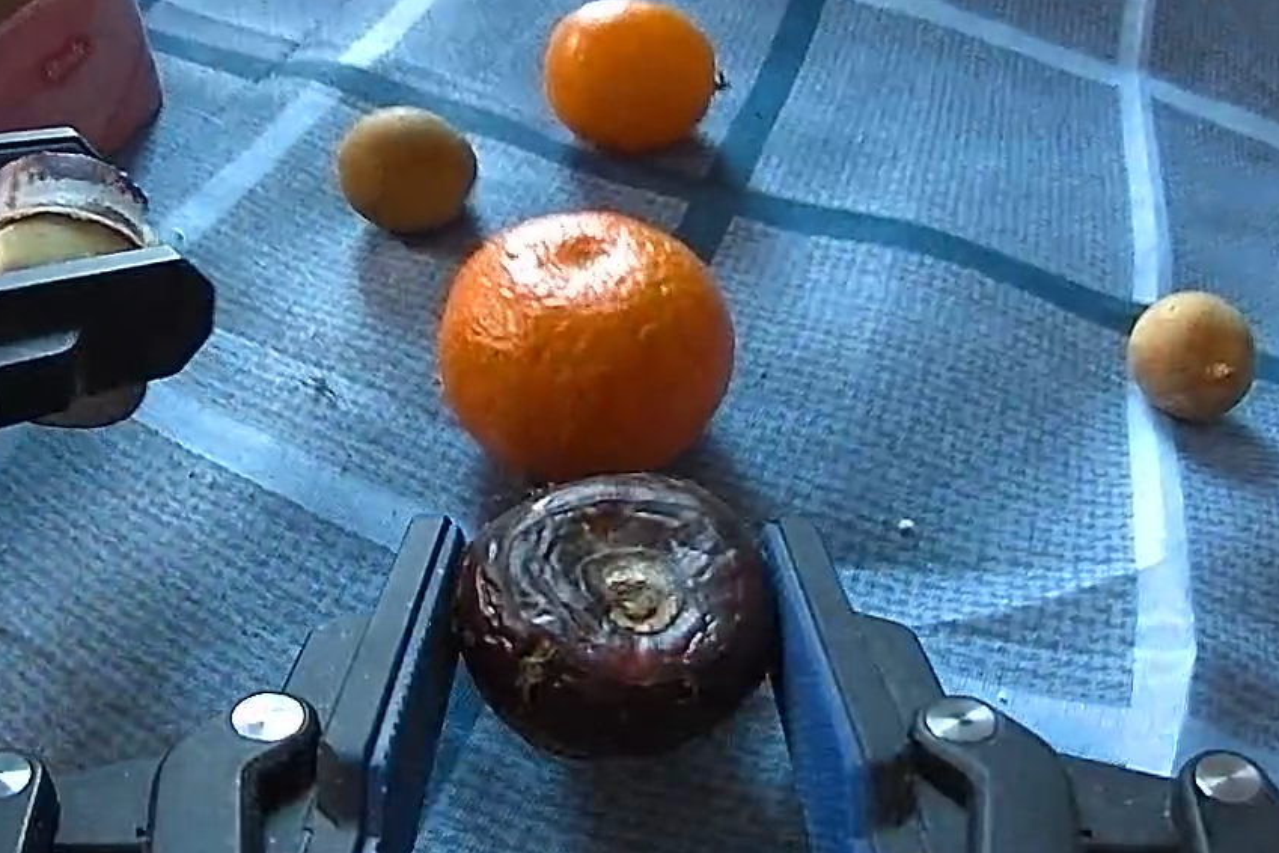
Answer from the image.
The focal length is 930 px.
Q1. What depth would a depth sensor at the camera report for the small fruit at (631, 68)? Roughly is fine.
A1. 20 centimetres.

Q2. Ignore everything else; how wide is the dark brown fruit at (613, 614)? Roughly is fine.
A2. 4 centimetres.

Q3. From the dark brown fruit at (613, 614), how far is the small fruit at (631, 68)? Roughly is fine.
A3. 14 centimetres.

